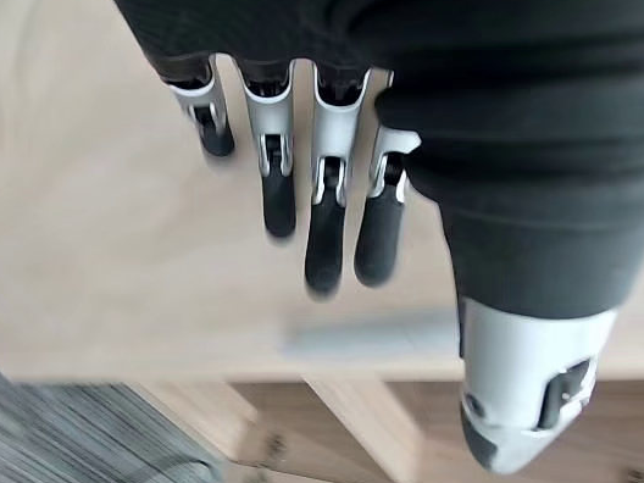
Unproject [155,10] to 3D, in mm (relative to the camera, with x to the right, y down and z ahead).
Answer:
(-30, -42, 71)

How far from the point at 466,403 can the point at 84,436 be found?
2.504 feet

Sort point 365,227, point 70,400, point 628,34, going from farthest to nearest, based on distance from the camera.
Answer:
1. point 70,400
2. point 365,227
3. point 628,34

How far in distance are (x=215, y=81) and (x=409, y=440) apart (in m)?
0.548

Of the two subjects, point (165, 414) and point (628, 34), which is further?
point (165, 414)

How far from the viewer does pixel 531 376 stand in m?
0.064

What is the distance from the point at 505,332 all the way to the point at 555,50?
40 mm

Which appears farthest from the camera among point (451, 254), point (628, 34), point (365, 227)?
point (365, 227)

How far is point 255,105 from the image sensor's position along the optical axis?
0.449 feet

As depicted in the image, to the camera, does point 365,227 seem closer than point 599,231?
No

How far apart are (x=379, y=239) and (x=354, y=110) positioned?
0.157 ft

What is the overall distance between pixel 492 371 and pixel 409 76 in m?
0.050

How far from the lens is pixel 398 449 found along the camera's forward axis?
19.84 inches

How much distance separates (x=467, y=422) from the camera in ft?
0.257

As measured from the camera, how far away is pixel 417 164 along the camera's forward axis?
63mm

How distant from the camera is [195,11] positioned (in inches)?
2.73

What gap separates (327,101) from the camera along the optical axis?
0.420 ft

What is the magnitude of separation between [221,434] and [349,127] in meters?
0.773

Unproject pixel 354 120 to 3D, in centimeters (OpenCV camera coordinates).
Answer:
(1.1, -4.1, 13.4)

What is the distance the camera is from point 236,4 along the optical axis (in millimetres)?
65

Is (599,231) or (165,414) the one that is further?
(165,414)

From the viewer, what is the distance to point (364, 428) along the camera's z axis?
0.459 m

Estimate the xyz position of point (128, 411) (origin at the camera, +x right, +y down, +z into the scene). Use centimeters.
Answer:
(-36.2, 31.9, 68.3)
